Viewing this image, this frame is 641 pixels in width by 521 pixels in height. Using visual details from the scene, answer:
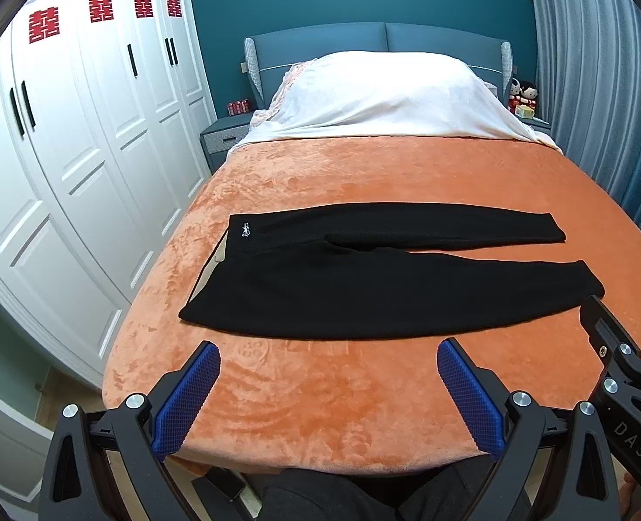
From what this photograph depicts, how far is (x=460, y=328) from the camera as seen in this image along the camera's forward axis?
1.283ft

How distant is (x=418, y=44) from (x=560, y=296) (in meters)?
1.842

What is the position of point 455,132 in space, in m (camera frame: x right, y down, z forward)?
(0.609, -0.590, 1.025)

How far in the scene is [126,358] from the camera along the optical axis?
16.58 inches

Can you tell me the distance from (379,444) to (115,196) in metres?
1.403

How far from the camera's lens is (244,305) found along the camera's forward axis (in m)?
0.471

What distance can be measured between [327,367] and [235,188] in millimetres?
698

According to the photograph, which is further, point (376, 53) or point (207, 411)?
point (376, 53)

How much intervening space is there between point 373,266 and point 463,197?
396 millimetres

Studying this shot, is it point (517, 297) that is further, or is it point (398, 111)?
point (398, 111)

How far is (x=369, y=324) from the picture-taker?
420mm

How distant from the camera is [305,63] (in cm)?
131.7

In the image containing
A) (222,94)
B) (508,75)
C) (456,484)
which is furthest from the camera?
(222,94)

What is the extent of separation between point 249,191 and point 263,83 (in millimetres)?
1313

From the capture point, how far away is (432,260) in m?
0.499

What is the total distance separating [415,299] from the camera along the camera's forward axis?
442 millimetres

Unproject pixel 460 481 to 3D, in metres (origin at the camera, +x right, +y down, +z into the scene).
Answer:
(0.184, 0.295, 0.232)

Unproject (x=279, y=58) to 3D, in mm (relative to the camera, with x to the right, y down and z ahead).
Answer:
(-302, -1411, 1487)

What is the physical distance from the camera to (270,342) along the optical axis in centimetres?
42.9

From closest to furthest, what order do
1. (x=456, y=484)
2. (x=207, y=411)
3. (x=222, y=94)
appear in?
(x=456, y=484) < (x=207, y=411) < (x=222, y=94)

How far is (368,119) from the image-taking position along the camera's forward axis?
1.105 metres

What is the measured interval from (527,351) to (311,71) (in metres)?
1.550
